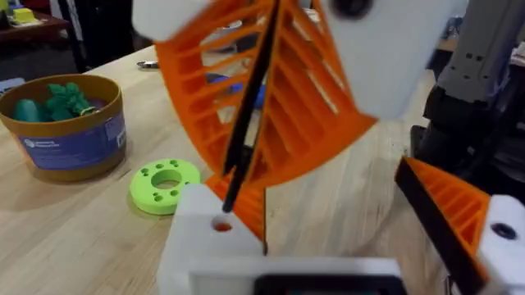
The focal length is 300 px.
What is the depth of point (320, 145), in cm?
11.7
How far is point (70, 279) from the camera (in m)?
0.289
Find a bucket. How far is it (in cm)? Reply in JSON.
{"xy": [74, 147], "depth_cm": 35.7}
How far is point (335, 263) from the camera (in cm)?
10.2
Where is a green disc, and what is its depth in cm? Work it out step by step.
Position in the image: (161, 179)
Edges: (140, 209), (182, 160)
Apparent size = sqrt((182 - 140)^2 + (209 - 160)^2) = 65 px
Physical size: about 8.6 cm
Depth = focal length * physical size / apparent size = 300 * 8.6 / 65 = 39.7 cm
